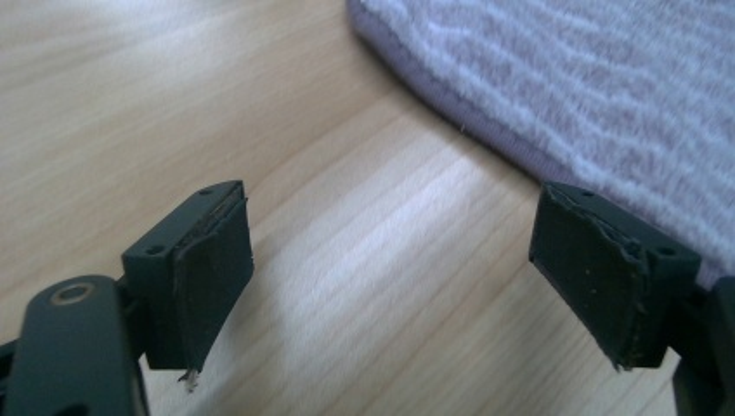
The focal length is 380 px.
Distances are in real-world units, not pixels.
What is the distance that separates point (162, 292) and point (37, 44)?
14.6 cm

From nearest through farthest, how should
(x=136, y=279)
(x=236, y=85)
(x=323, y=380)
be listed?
(x=136, y=279)
(x=323, y=380)
(x=236, y=85)

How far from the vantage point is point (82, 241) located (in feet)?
0.370

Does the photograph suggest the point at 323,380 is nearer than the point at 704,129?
Yes

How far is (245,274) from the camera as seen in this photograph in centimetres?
10.5

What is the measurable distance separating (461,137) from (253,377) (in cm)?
10.3

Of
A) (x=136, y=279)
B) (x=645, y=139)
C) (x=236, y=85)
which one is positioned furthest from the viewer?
(x=236, y=85)

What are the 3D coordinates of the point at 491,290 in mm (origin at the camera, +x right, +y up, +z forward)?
(37, -25, 113)

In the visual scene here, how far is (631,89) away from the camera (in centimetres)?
13.2

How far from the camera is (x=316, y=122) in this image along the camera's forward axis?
0.137 metres

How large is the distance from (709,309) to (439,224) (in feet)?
0.230

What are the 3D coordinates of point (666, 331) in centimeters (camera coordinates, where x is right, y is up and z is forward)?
(5.4, -2.3, 6.8)

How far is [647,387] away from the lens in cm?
10.2

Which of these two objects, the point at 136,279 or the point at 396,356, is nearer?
the point at 136,279

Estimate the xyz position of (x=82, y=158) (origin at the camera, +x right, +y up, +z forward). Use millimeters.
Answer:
(-96, 17, 125)

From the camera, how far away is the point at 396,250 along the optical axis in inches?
4.61

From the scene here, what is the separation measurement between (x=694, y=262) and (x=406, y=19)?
11.5cm

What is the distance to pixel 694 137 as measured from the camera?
0.404 ft

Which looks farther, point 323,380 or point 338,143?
point 338,143

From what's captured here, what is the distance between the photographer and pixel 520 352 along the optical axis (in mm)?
106

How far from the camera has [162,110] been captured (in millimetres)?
135
